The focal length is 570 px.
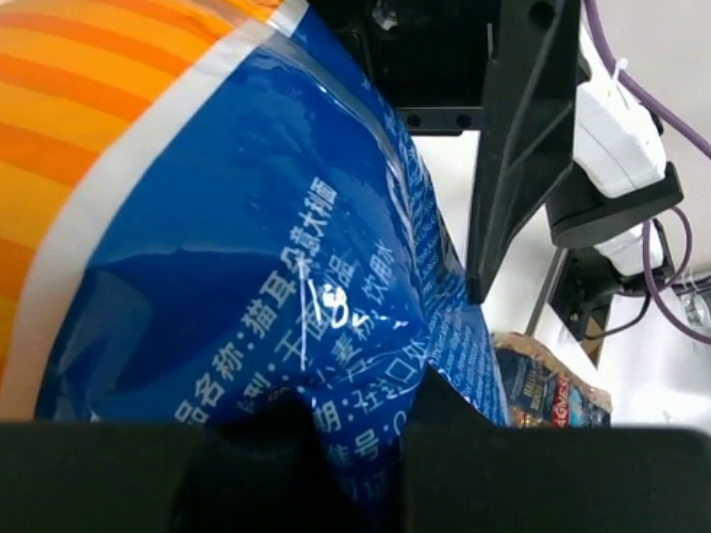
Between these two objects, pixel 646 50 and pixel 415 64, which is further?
pixel 646 50

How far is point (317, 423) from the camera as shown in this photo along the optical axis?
0.077m

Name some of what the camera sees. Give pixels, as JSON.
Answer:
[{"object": "bag", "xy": [224, 192]}]

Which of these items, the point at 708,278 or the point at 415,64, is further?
the point at 708,278

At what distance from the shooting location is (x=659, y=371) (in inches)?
35.17

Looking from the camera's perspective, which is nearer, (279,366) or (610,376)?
(279,366)

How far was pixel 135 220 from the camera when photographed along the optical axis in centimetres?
7.9

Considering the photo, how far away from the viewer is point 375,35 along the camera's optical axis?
0.209m

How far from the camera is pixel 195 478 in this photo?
36 mm

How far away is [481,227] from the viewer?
0.505 feet

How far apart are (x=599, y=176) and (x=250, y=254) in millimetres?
426

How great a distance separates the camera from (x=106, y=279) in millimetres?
78

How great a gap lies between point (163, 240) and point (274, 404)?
2.7 centimetres

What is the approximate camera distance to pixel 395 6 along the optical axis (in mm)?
199

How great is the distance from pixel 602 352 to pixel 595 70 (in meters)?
0.549

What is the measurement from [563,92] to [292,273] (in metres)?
0.142

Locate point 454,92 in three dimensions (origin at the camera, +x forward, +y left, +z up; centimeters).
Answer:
(21.8, -3.9, 6.8)

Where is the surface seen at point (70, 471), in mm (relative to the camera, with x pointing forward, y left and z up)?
(34, 16, -12)
